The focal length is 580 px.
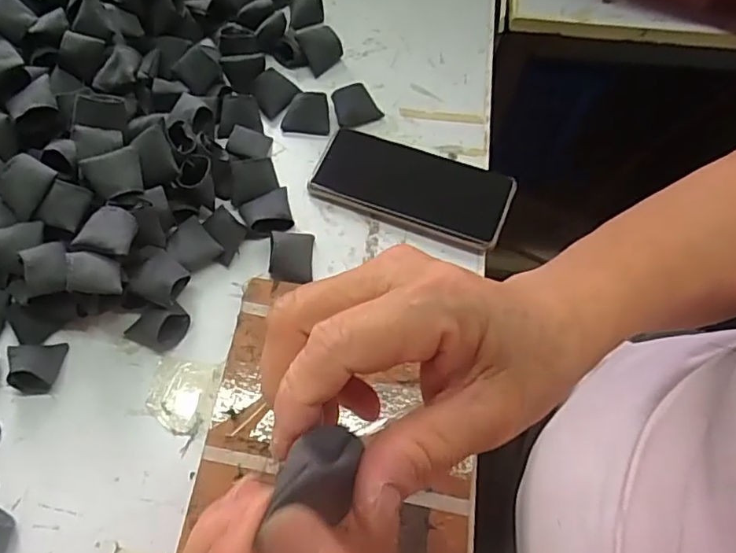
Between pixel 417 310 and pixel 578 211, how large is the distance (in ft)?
3.402

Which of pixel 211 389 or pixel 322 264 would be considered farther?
pixel 322 264

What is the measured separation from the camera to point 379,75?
1.846ft

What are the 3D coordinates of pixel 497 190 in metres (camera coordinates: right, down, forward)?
(0.107, -0.074, 0.509)

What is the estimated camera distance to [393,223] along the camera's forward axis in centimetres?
48.8

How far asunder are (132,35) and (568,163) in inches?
31.39

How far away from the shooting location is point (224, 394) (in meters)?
0.406

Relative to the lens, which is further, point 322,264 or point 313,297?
point 322,264

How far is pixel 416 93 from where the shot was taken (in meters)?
0.556

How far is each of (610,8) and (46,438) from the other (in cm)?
64.6

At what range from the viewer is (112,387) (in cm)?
41.3

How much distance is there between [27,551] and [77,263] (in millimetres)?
193

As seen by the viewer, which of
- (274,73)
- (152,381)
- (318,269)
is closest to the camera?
(152,381)

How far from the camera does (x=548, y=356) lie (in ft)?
0.648

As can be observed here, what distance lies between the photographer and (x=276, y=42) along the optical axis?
0.551 m

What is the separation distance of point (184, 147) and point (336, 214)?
0.139 meters

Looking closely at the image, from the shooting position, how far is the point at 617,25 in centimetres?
60.1

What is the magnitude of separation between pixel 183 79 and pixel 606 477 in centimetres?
45.7

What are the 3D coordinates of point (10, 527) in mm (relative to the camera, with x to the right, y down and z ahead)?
(-241, 168, 363)

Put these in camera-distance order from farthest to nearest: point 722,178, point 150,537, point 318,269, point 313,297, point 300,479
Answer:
point 318,269 → point 150,537 → point 722,178 → point 313,297 → point 300,479

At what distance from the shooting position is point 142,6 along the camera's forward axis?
0.518 m

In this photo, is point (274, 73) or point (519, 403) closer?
point (519, 403)

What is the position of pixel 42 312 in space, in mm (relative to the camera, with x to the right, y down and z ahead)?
(-248, 27, 408)
